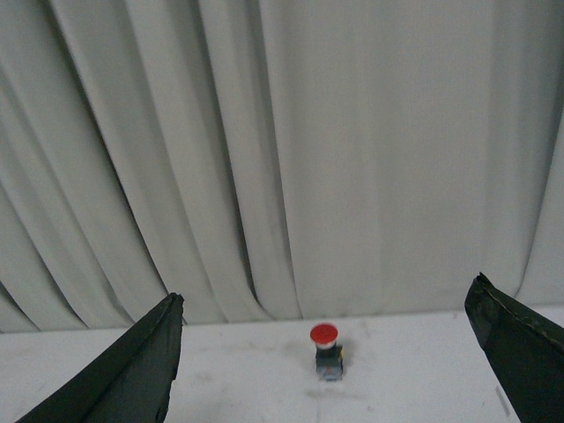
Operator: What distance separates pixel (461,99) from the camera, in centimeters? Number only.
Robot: 40.7
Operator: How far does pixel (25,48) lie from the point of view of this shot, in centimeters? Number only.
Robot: 47.5
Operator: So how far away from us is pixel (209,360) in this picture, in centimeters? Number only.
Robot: 58.7
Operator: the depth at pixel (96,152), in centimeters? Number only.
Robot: 53.7
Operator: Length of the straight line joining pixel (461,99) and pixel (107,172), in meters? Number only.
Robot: 0.512
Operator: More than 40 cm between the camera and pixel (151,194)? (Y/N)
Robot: Y
